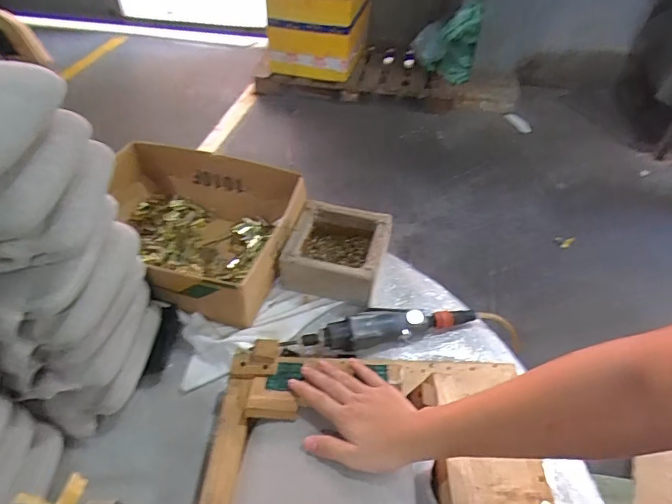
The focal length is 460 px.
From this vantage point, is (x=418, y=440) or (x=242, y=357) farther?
(x=242, y=357)

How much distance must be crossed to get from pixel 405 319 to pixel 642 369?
38.6 cm

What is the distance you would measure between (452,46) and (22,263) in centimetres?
257.5

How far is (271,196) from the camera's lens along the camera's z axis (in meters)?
0.939

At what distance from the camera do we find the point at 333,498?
0.506 metres

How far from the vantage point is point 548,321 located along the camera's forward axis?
1781mm

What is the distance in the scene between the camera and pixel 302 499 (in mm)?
500

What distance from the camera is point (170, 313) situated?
0.765 m

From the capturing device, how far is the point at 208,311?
2.506 ft

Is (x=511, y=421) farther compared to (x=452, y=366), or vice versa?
(x=452, y=366)

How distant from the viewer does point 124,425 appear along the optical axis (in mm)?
634

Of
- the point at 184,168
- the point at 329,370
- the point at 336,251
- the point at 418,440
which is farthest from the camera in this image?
the point at 184,168

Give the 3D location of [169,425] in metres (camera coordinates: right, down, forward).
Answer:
(-0.232, 0.242, 0.638)

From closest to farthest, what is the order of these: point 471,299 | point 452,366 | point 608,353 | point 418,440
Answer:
point 608,353, point 418,440, point 452,366, point 471,299

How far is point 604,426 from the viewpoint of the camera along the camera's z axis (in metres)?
0.374

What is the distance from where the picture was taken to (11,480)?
1.714ft

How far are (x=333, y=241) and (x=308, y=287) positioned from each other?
0.133 m

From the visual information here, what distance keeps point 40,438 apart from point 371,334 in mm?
462

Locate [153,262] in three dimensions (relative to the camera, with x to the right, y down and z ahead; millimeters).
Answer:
(-335, 20, 842)

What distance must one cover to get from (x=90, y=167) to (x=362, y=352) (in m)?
0.462

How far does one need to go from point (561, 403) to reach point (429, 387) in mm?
222

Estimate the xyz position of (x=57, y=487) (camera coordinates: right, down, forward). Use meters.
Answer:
(-0.362, 0.307, 0.595)

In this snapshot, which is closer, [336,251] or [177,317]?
[177,317]
